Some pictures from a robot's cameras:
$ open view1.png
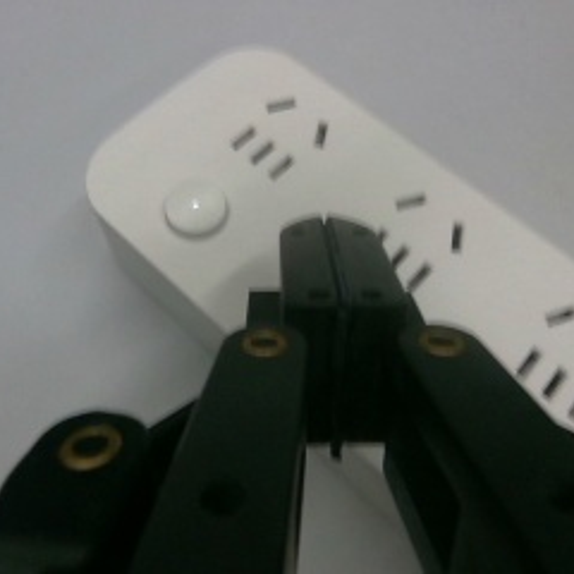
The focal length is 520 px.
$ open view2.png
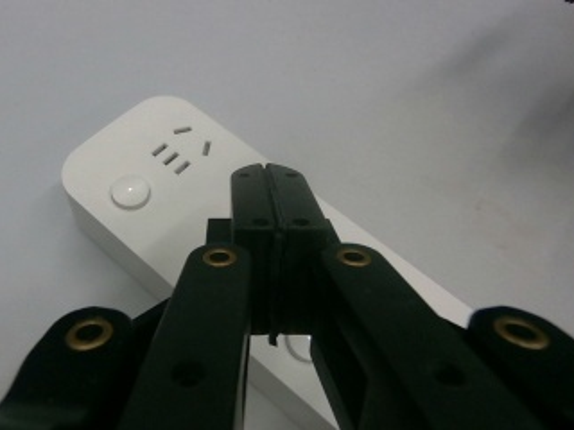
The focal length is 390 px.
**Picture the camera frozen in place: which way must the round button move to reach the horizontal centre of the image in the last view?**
right

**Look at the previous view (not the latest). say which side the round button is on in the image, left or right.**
left

